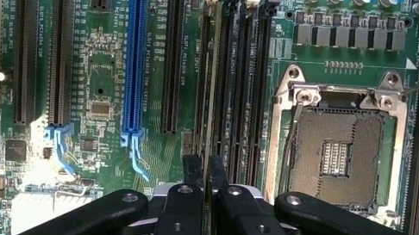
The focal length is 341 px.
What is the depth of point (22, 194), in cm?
18.7
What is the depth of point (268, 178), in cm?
19.1
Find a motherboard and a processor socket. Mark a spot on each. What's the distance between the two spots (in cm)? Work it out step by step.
Motherboard: pixel (106, 77), depth: about 18.9 cm
Processor socket: pixel (342, 150), depth: about 19.1 cm
Offset across the image: about 13.9 cm
Depth offset = 19.1 - 18.9 = 0.2 cm
Straight-line distance = sqrt(offset across the image^2 + depth offset^2) = sqrt(13.9^2 + 0.2^2) = 13.9 cm
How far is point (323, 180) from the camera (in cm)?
19.1
